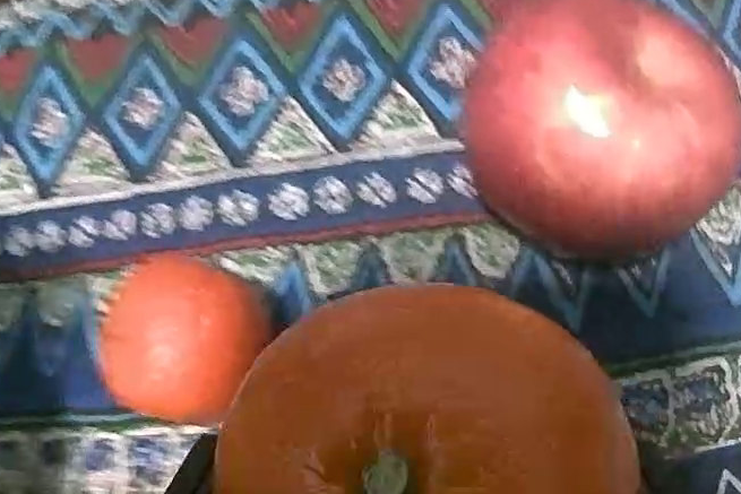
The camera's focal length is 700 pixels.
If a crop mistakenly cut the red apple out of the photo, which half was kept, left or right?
left
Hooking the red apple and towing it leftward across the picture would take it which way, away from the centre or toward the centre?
toward the centre
